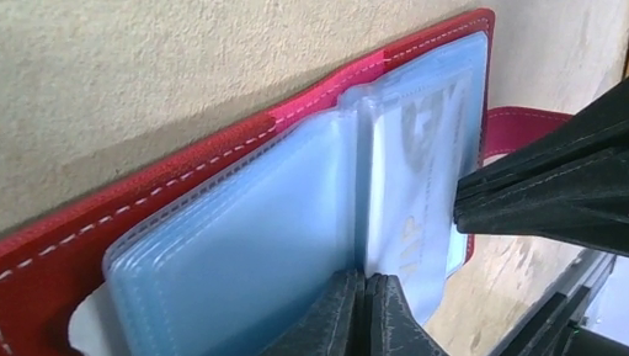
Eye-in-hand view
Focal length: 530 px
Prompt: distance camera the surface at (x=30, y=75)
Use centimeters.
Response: Roughly 7.9 centimeters

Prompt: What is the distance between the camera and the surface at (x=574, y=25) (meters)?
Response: Roughly 0.259 meters

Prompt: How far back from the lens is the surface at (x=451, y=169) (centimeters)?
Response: Roughly 16.5 centimeters

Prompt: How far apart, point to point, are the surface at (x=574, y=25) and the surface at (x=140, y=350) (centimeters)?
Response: Roughly 25.6 centimeters

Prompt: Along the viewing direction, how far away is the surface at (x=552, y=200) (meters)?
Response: Roughly 0.148 meters

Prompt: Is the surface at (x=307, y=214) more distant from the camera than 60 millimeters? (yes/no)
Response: Yes

